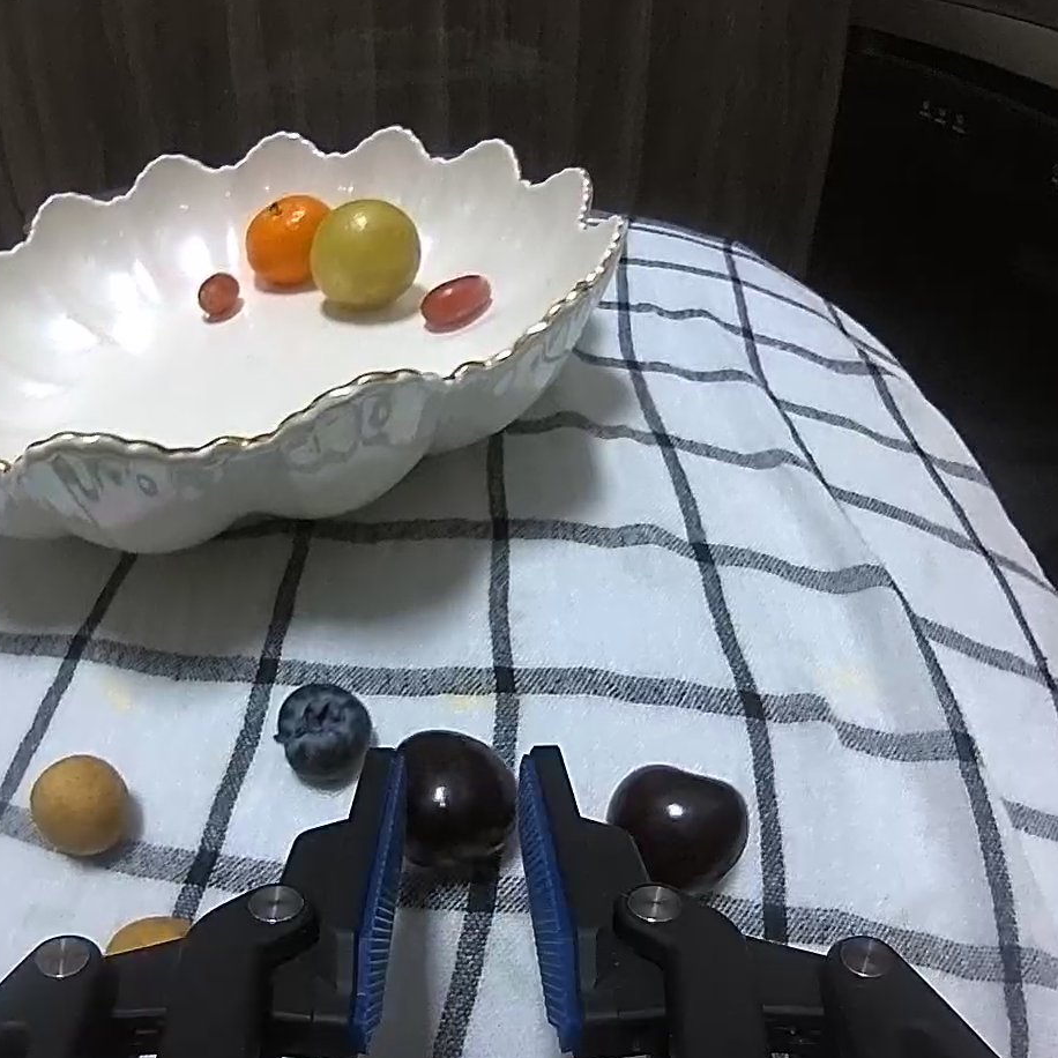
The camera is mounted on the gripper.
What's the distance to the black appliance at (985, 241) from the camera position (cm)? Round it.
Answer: roughly 42 cm
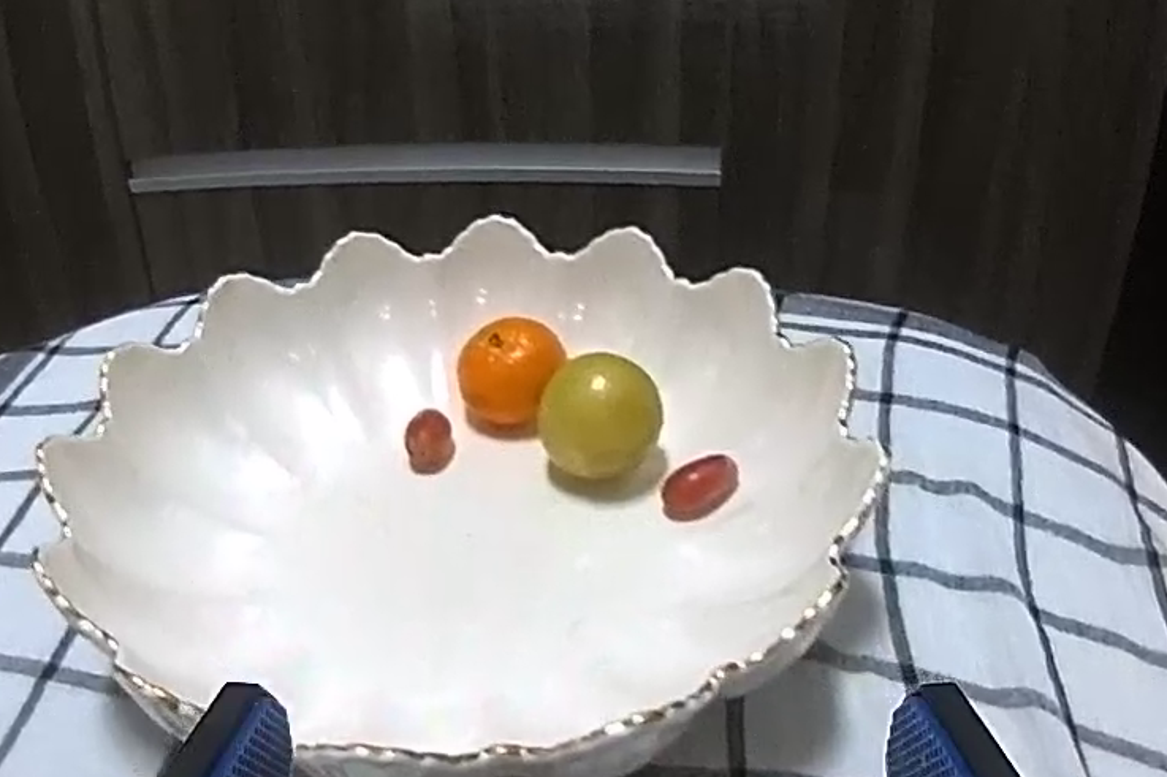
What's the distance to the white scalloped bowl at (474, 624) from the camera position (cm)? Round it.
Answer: roughly 33 cm
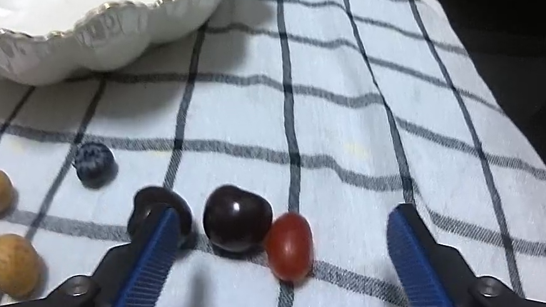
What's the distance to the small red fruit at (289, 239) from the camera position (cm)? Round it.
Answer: roughly 14 cm
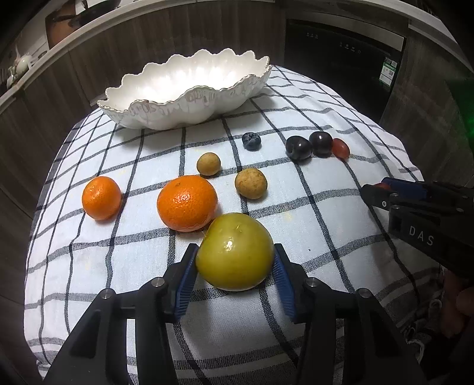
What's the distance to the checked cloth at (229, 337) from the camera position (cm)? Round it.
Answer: roughly 10 cm
